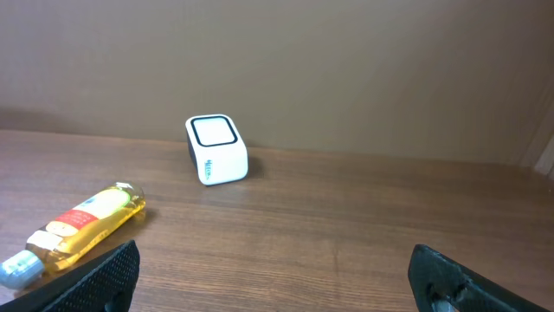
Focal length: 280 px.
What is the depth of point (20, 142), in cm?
59.8
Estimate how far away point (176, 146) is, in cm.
61.8
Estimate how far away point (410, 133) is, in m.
0.592
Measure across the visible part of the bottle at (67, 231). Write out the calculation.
Actual span ≈ 5.3 cm
Edge pixels: (58, 216), (82, 254)
Span in pixels = √((82 - 58)² + (254 - 216)²) = 45 px
